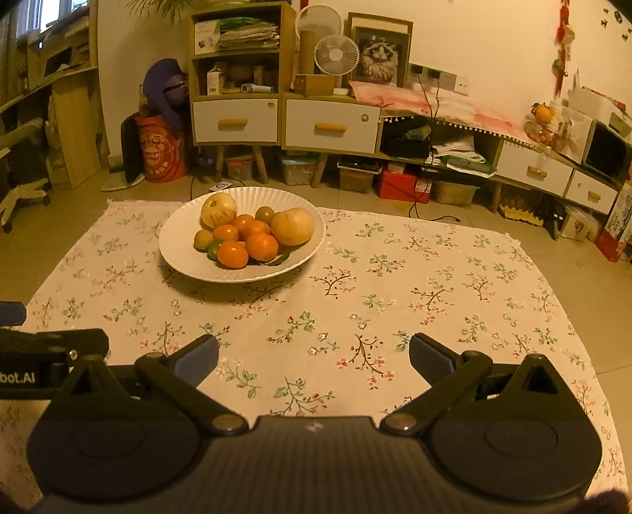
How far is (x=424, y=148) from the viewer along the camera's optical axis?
104.7 cm

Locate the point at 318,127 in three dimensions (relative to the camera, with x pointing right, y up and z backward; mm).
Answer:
(21, 550, -1053)

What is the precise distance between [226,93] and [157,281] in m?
1.012

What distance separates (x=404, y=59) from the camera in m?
1.030

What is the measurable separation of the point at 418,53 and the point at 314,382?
4.613 feet

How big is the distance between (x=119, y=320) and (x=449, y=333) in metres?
0.370

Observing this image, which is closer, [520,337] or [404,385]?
[404,385]

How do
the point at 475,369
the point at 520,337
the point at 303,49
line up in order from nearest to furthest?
1. the point at 475,369
2. the point at 520,337
3. the point at 303,49

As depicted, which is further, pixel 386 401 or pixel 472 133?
pixel 472 133

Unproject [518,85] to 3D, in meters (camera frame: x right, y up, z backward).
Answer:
(1.035, 0.924, -0.995)

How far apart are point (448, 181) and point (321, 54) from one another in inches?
30.11

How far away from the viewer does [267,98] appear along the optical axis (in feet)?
3.256

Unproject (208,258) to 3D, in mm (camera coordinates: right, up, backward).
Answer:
(-130, 12, -349)

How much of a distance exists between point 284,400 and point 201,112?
1.185 metres

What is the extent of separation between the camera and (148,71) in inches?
35.25

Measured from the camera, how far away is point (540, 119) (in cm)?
101.0

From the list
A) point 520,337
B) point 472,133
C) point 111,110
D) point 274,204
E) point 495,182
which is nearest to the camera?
point 520,337

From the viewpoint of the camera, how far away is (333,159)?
1.214 metres

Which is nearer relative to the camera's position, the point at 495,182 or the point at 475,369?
the point at 475,369

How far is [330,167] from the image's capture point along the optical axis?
125.9 centimetres

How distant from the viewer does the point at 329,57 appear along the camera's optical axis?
972mm

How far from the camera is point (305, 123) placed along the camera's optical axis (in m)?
1.052

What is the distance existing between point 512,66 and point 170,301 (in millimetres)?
1677
